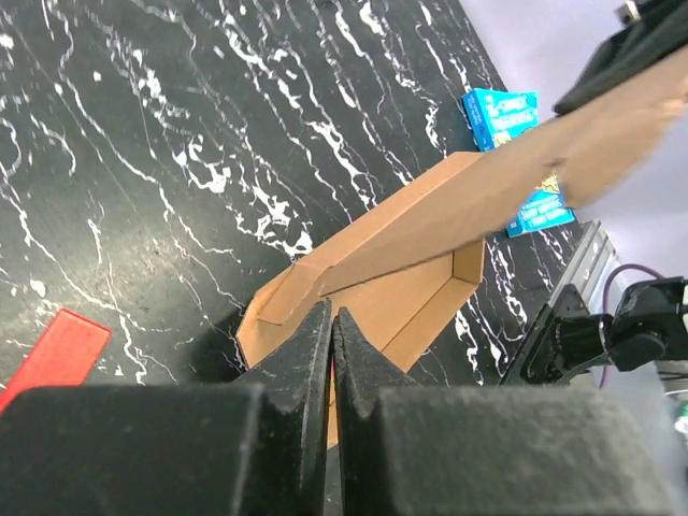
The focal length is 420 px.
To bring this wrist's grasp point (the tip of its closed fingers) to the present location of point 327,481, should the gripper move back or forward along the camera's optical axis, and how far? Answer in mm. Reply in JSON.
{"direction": "back", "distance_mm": 59}

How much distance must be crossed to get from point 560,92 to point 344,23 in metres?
0.394

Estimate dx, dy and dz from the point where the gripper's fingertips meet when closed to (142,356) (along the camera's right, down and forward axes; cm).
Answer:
(-11.5, 3.9, 10.4)

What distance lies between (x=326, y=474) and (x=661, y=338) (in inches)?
18.82

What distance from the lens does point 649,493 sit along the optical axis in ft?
0.096

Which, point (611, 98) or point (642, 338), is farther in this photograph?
point (642, 338)

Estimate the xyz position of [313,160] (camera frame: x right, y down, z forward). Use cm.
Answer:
(-2.0, -8.9, 37.5)

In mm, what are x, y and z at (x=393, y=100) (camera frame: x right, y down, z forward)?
(64, -178, 468)

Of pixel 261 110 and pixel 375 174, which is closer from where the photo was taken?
pixel 261 110

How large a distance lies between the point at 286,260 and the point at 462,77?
0.409 meters

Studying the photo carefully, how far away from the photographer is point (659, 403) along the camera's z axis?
0.691 metres

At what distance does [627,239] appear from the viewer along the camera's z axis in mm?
705

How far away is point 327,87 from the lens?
1.342 ft

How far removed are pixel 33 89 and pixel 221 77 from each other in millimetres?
132

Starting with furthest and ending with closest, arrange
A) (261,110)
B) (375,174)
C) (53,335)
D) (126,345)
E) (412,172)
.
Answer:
(412,172), (375,174), (261,110), (126,345), (53,335)

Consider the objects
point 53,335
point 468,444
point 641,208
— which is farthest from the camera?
point 641,208

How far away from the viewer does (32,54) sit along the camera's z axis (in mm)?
260

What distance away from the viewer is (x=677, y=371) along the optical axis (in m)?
0.730

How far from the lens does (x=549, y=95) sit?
66.3 centimetres

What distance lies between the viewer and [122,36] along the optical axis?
0.297 metres

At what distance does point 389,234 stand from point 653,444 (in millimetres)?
677

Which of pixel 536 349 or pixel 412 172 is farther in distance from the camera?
pixel 536 349

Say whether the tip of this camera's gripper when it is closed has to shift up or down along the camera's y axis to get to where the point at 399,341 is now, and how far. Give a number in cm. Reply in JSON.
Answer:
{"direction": "down", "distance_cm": 5.1}

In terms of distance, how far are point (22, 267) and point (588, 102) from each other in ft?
1.113

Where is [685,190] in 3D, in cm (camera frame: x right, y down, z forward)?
(52.1, -10.4, 62.1)

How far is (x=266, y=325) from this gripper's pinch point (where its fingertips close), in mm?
86

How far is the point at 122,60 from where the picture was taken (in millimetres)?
293
